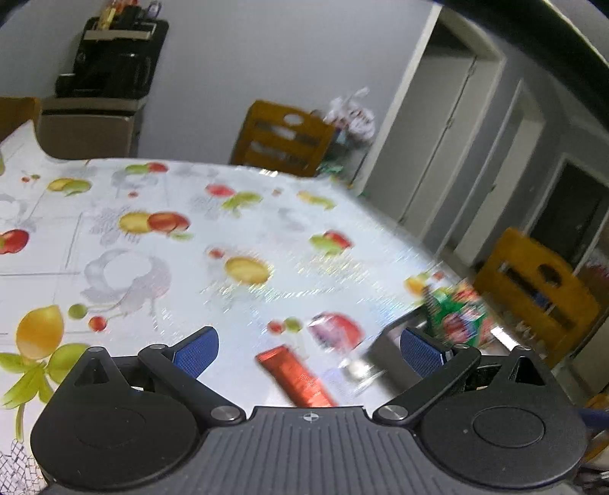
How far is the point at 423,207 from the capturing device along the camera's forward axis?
243.8 centimetres

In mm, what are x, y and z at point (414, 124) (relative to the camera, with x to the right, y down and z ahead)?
(965, -1286, 2368)

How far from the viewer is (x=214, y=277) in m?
0.306

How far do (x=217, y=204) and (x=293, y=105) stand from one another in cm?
112.4

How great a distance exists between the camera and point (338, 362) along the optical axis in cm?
26.8

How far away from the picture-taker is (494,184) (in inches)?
115.22

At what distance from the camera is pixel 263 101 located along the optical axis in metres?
1.227

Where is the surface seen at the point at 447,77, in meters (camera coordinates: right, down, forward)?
(1.235, -1.679, 2.008)

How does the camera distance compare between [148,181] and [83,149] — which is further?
[83,149]

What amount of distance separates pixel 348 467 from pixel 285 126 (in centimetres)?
141.5

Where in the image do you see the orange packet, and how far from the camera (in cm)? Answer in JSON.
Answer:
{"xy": [297, 375], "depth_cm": 22.5}

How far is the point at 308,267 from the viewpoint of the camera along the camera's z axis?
393mm

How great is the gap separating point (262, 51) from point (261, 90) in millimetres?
209

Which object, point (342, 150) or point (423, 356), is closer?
point (423, 356)

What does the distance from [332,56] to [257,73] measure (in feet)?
1.355

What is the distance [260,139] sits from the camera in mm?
1311

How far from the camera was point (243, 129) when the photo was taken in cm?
130.3

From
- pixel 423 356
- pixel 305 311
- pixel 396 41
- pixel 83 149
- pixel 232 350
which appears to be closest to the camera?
pixel 423 356
